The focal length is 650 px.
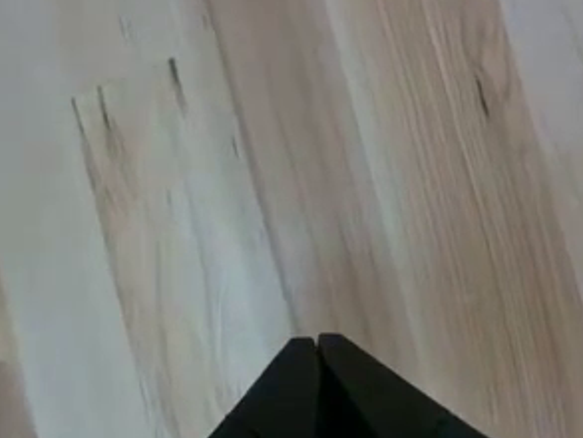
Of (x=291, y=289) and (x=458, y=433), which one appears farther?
(x=291, y=289)

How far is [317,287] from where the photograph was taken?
187 mm

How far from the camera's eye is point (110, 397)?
205 millimetres

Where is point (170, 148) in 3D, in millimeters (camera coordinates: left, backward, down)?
(38, -199, -22)

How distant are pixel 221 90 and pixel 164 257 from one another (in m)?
0.054

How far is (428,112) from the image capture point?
17.9cm

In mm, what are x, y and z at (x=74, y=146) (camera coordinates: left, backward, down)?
(71, -209, -24)

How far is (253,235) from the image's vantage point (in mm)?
192

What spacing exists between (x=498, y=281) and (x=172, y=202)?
98 millimetres

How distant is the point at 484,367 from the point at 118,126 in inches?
5.16

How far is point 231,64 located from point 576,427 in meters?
0.138

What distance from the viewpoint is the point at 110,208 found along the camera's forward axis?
0.672 feet

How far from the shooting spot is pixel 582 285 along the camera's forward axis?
16.9cm

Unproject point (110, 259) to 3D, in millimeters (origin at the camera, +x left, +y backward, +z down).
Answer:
(59, -205, 13)

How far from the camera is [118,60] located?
205mm

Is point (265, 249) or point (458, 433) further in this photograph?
point (265, 249)

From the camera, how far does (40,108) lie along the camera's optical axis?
21.2cm

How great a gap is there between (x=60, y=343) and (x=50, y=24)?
0.347ft

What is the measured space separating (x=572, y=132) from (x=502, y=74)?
23 mm

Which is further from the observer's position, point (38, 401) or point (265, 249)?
point (38, 401)

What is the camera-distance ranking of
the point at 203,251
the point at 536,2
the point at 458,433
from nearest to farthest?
the point at 458,433 → the point at 536,2 → the point at 203,251

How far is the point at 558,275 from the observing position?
171 millimetres

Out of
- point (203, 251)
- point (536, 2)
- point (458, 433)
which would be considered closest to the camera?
point (458, 433)
